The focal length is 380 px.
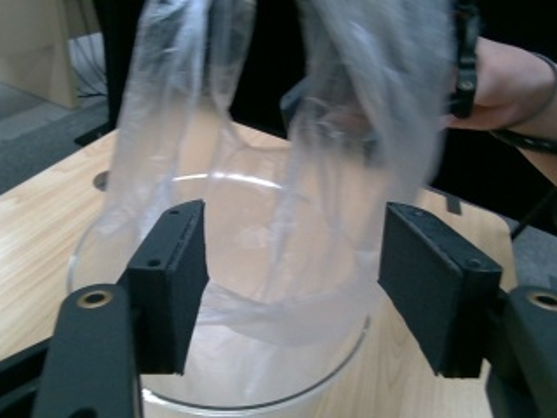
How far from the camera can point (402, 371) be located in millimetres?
354

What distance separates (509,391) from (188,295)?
0.07m

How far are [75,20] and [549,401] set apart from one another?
6.811ft

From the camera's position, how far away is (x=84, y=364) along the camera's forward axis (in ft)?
0.17

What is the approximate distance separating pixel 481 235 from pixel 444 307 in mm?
522

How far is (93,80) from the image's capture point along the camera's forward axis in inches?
79.34

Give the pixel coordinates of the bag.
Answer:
[314,190]

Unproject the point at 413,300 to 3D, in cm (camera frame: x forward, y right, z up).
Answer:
(9.1, 3.2, -2.2)

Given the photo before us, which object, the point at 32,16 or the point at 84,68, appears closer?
the point at 32,16

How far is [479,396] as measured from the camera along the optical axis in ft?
1.14

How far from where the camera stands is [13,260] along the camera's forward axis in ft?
1.20

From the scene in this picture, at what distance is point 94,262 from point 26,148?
1.68 m

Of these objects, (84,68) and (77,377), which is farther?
(84,68)

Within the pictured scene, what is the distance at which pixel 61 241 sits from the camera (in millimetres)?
395

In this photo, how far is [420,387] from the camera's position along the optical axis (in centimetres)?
34.5

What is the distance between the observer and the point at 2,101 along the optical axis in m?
1.79

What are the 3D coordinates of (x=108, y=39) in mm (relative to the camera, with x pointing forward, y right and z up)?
(1400, -646, 646)

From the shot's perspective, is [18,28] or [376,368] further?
[18,28]
